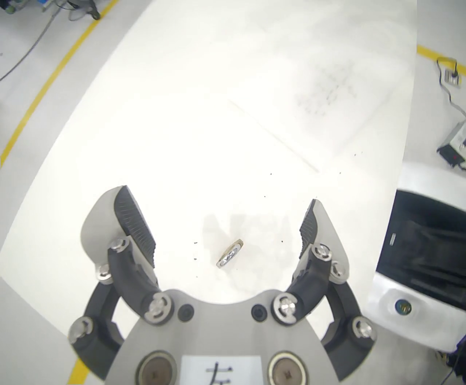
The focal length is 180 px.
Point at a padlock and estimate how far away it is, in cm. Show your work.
Pixel: (229, 253)
Endpoints: (217, 266), (242, 241)
Apparent size = sqrt((242 - 217)^2 + (266 - 241)^2) = 35 px
Actual size: about 5.0 cm
Depth = focal length * actual size / apparent size = 180 * 5.0 / 35 = 25.7 cm
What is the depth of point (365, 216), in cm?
25.4
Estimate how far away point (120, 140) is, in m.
0.308
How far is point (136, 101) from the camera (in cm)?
32.2
